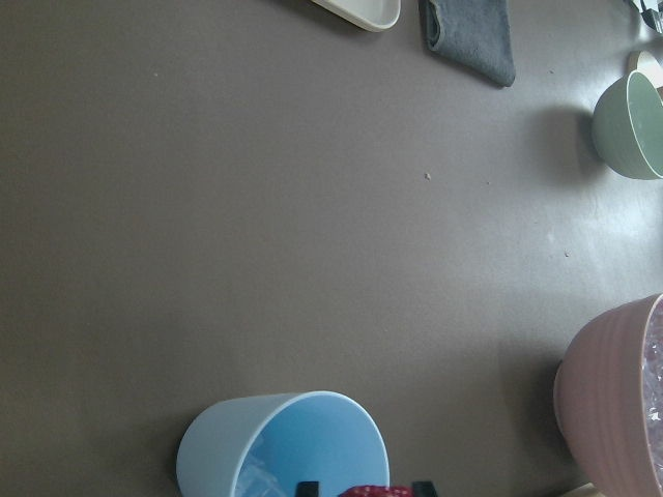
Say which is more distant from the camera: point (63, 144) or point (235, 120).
Point (235, 120)
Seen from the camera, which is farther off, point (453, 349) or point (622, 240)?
Point (622, 240)
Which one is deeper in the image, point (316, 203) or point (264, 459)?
Point (316, 203)
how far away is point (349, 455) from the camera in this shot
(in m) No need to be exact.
0.22 metres
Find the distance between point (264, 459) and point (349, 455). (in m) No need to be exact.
0.05 metres
